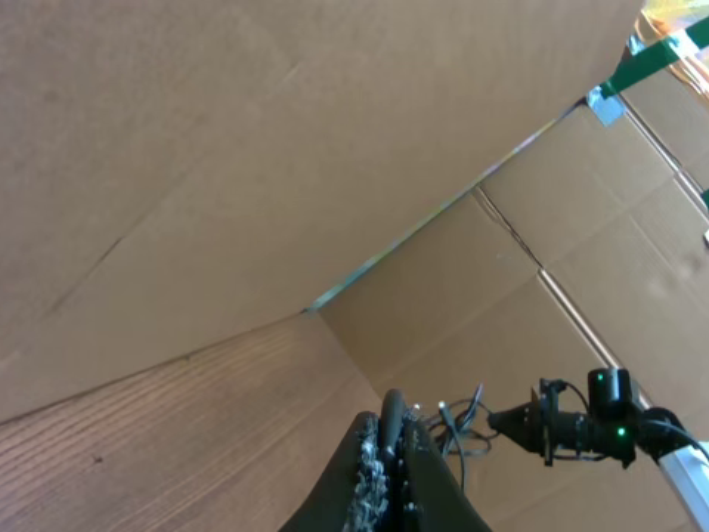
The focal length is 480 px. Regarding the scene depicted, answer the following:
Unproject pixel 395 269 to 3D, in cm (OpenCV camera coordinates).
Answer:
(8.9, 0.8, 102.7)

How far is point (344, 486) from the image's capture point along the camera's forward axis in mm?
64

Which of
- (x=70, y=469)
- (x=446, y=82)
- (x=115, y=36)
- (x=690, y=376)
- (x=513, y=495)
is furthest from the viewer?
(x=513, y=495)

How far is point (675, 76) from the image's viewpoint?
81.8 cm

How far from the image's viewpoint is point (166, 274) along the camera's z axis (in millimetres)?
393

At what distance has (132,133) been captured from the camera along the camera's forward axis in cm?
23.3

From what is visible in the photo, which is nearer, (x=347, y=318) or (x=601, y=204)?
(x=601, y=204)

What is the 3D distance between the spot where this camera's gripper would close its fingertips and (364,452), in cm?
2.2

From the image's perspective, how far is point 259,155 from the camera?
316 mm

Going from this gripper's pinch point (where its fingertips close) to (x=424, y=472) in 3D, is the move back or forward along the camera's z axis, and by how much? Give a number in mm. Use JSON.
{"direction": "back", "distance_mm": 28}

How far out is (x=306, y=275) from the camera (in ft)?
2.42

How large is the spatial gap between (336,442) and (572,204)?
0.62 m

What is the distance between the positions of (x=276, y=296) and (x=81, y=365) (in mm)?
308

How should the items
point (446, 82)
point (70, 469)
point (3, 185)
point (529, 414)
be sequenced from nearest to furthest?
point (3, 185)
point (446, 82)
point (70, 469)
point (529, 414)

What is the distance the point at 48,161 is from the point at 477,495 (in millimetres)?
1016

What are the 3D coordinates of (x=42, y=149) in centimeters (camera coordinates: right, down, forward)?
(-13.2, -4.9, 21.4)

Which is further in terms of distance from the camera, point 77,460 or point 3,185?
point 77,460

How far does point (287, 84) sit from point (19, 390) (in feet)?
1.15

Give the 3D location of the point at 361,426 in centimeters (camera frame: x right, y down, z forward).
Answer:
(0.1, 2.8, 8.4)

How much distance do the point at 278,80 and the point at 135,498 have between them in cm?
44.6

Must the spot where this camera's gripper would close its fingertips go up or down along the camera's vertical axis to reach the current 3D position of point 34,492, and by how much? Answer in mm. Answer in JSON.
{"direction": "down", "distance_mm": 162}

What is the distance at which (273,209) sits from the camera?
40.7 centimetres

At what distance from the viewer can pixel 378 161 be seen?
456 millimetres

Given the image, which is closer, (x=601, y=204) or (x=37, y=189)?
(x=37, y=189)

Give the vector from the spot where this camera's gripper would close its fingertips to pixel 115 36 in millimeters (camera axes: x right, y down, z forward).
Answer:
(-97, -121, 94)

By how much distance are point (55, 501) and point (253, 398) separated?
1.022ft

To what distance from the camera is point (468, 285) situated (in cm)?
97.4
